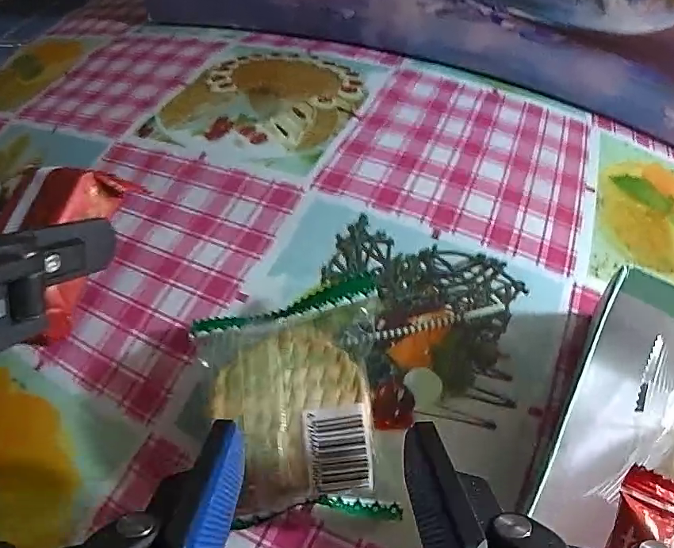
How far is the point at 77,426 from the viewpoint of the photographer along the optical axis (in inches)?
6.26

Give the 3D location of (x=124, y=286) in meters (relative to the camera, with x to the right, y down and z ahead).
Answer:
(-0.092, 0.005, 0.197)

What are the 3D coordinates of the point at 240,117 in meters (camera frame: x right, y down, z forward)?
(-0.054, -0.089, 0.263)

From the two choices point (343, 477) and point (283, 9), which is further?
point (283, 9)

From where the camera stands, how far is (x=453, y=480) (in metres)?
0.088

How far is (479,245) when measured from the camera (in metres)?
0.202

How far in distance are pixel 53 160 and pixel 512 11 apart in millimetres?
292

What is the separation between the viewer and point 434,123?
25.5 centimetres

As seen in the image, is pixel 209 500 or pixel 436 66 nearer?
pixel 209 500

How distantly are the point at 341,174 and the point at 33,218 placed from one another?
0.138 meters

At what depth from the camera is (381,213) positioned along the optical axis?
0.214 meters

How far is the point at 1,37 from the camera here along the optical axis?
422 millimetres

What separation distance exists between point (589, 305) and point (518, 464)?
7.6cm

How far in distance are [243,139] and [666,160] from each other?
0.248 metres

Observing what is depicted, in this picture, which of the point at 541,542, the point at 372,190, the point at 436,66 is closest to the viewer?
the point at 541,542

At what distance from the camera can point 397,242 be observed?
20.5 cm

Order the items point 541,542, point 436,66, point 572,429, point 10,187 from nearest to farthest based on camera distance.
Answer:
point 541,542 → point 572,429 → point 10,187 → point 436,66

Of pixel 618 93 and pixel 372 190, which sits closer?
pixel 372 190

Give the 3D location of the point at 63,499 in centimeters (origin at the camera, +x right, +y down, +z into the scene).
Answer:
(-9.8, 8.0, 14.1)

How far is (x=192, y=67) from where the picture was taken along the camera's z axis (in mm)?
305

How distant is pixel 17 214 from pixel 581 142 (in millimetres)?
279

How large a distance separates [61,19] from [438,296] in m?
0.497

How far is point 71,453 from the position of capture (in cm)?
15.2
